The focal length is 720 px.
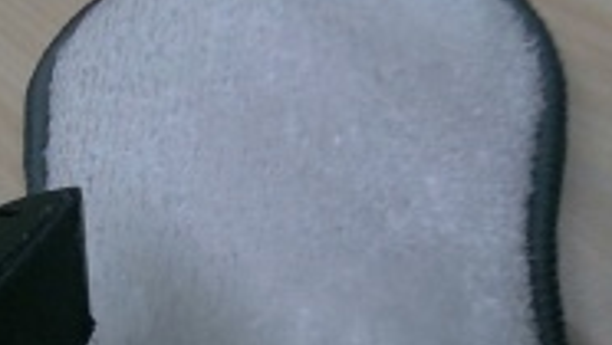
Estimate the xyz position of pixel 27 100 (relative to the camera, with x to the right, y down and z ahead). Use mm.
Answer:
(-58, -15, 147)

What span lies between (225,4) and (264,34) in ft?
0.04

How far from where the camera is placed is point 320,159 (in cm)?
12.0

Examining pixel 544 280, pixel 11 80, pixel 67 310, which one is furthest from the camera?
pixel 11 80

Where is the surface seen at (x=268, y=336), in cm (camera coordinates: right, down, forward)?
(-0.5, 2.4, 10.3)

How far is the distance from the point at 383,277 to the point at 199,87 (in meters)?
0.05

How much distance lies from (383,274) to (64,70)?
0.256 ft

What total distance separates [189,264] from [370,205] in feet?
0.10

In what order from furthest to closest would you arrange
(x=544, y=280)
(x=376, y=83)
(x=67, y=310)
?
(x=376, y=83), (x=544, y=280), (x=67, y=310)

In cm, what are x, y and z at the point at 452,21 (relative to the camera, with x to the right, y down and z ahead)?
(2.7, -2.8, 13.1)

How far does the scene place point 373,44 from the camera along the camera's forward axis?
131mm

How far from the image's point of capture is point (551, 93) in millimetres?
135

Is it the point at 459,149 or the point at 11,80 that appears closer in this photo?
the point at 459,149

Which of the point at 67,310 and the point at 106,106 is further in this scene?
the point at 106,106

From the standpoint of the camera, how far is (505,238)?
107mm

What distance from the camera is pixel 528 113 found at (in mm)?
133

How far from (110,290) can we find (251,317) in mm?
24

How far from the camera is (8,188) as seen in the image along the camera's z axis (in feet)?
0.47

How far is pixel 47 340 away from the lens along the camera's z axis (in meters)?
0.08

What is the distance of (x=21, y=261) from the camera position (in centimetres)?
7.5

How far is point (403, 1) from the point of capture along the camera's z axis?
0.14 m

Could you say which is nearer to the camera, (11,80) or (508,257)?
(508,257)

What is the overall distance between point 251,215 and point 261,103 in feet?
0.07
